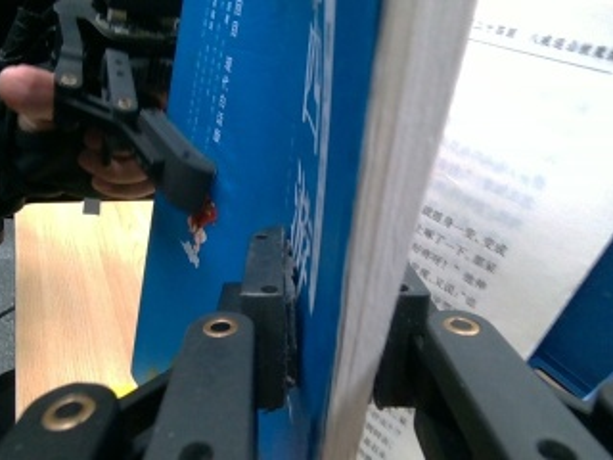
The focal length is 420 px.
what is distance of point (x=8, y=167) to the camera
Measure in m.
Around 0.249 meters.
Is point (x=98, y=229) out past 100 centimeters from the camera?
no
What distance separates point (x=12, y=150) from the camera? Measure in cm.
Point (x=12, y=150) sits about 24.0 centimeters away.
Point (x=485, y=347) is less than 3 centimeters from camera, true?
no
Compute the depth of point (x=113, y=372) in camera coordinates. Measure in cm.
Somewhere near 33.2 centimeters.
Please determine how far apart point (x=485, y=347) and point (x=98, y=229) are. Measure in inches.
Approximately 20.7 inches.
